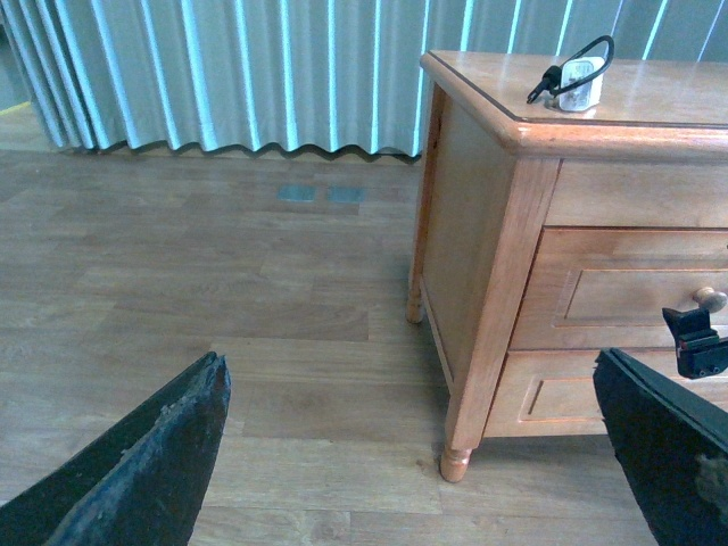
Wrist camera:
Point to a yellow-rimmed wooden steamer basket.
no yellow-rimmed wooden steamer basket in this image

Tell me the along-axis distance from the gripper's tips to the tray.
not in the image

